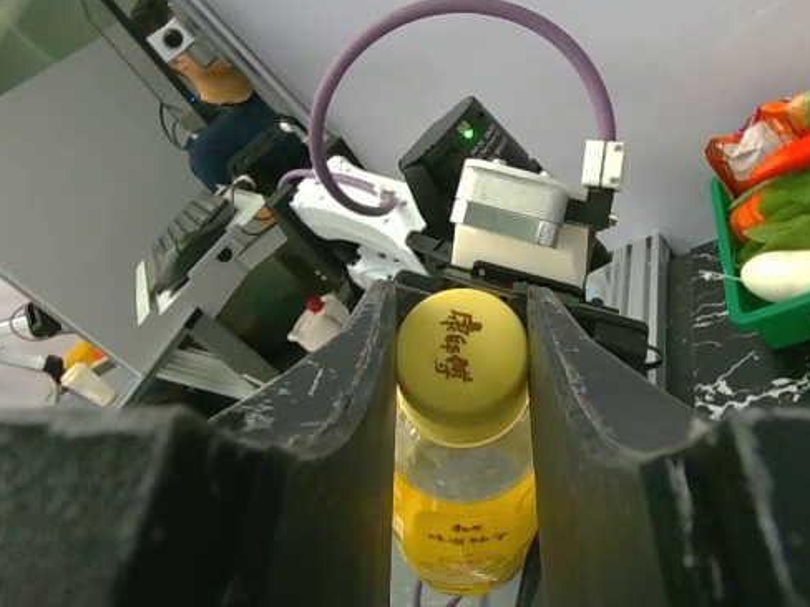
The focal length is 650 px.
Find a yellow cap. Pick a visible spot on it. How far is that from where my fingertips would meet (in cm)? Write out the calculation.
Where the fingertips would meet: at (471, 300), depth: about 14.9 cm
Yellow cap: at (460, 342), depth: about 12.7 cm
Forward = object depth - fingertip depth = 12.7 - 14.9 = -2.2 cm
Right of the fingertips: about -0.2 cm
Down from the fingertips: about 0.5 cm
Distance = sqrt(forward^2 + right^2 + down^2) = sqrt((-2.2)^2 + (-0.2)^2 + 0.5^2) = 2.3 cm
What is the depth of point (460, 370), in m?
0.125
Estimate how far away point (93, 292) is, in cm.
201.2
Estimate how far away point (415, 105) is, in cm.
83.4
